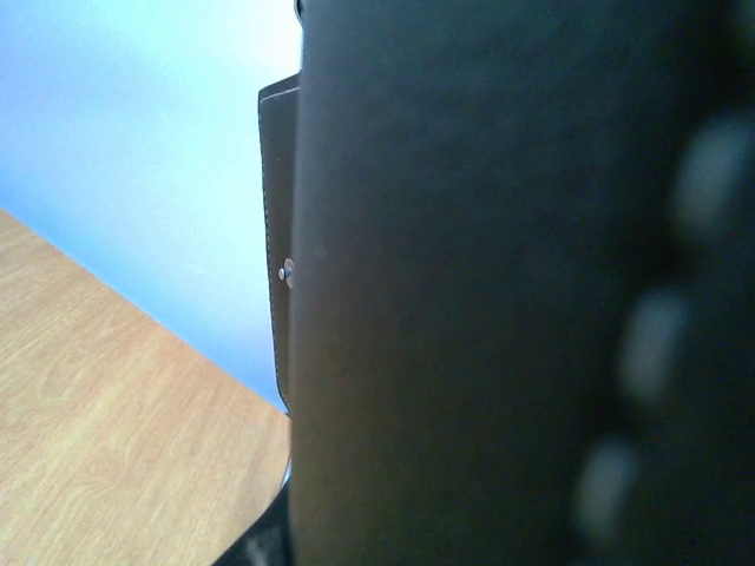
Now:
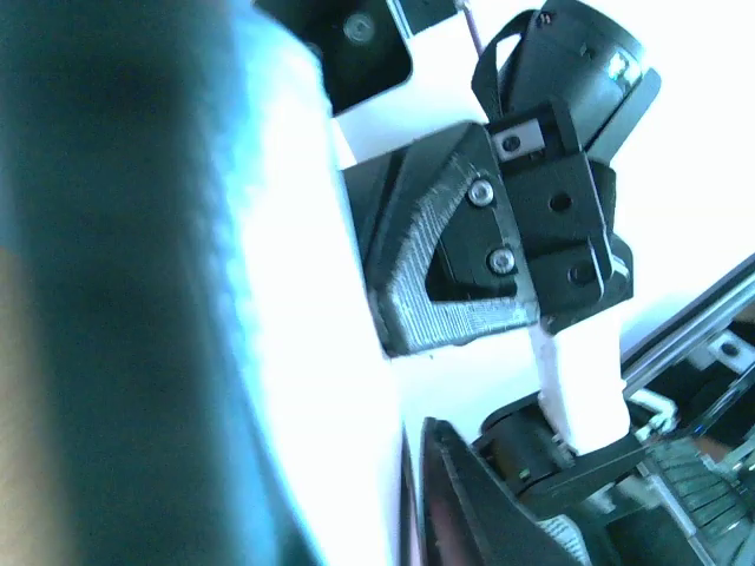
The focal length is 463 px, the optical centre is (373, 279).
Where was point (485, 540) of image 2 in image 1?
on the gripper
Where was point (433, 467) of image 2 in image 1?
on the gripper
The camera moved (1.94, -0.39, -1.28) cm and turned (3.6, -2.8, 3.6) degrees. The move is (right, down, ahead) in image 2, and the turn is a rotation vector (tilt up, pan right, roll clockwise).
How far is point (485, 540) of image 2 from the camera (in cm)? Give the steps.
In image 1: it moves with the camera, so can't triangulate
Estimated depth ≈ 5.2 cm
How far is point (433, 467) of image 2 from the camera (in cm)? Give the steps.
In image 1: it moves with the camera, so can't triangulate
Estimated depth ≈ 7.3 cm
